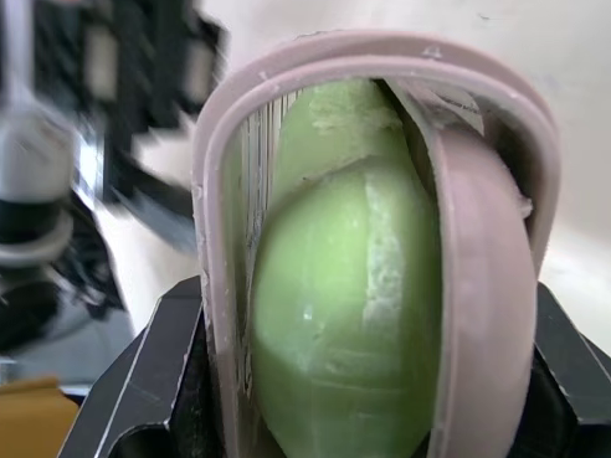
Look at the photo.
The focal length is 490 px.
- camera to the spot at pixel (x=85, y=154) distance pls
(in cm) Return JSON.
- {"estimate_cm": 15.5}
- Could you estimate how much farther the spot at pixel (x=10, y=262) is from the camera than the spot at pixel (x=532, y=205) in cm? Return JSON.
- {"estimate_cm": 23.6}
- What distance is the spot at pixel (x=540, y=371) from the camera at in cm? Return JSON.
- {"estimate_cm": 6.2}
